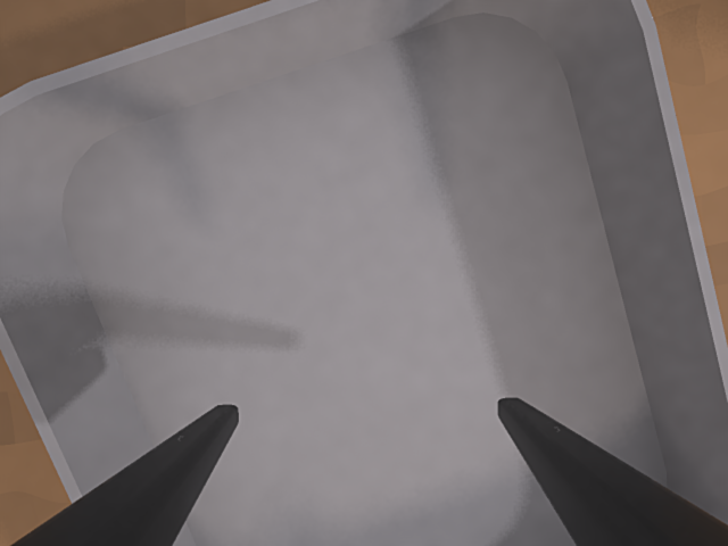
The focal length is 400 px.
real distance the spot at pixel (2, 468) to the tray at (365, 265): 17 cm
d(the spot at pixel (69, 390), the spot at pixel (348, 451)): 10 cm
the tray at (365, 265) camera distance: 16 cm
distance camera to the spot at pixel (348, 451): 17 cm
the spot at pixel (27, 312) depth value: 13 cm
greater camera distance (the spot at pixel (89, 102), the spot at pixel (344, 286)): the spot at pixel (344, 286)
